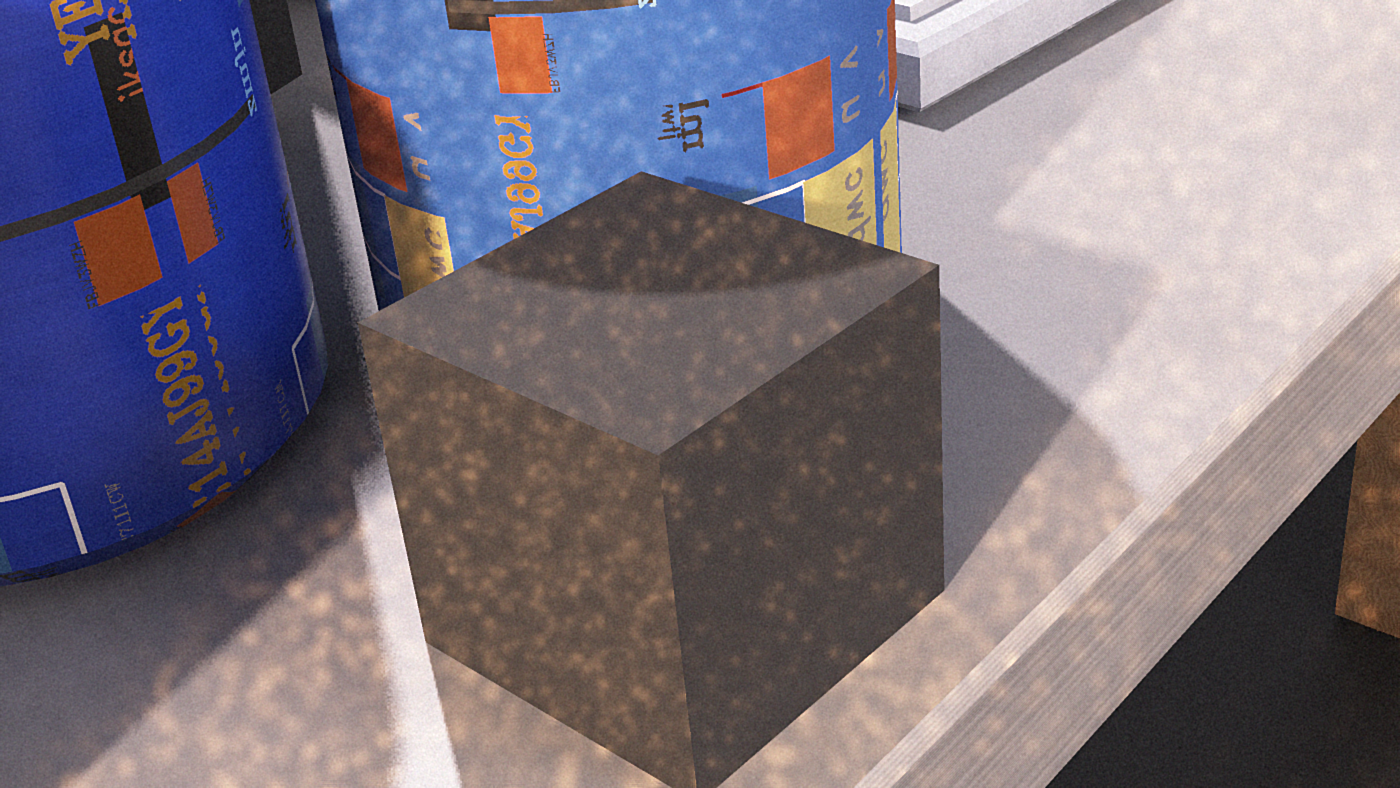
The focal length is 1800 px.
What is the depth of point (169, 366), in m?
0.227
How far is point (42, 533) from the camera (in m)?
0.226
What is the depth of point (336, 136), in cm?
35.4
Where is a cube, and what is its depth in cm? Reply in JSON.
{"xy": [667, 466], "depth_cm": 16.9}
